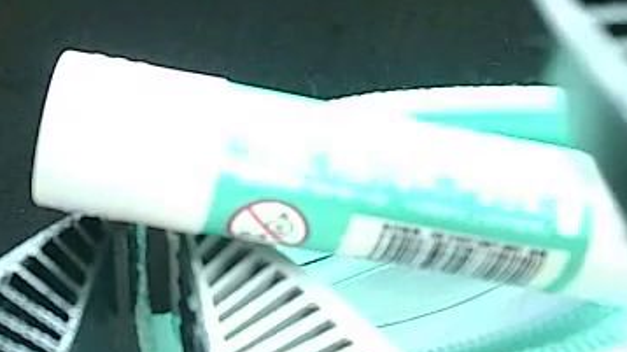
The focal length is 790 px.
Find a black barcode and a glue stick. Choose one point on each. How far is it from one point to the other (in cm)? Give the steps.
Black barcode: pixel (401, 244), depth: about 10.9 cm
Glue stick: pixel (179, 151), depth: about 10.5 cm
Gap in the image plane: about 3.3 cm
Depth gap = 10.9 - 10.5 = 0.4 cm
Distance = sqrt(gap in the image plane^2 + depth gap^2) = sqrt(3.3^2 + 0.4^2) = 3.3 cm
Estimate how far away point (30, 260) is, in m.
0.112
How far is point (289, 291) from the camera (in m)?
0.101
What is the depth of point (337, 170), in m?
0.107
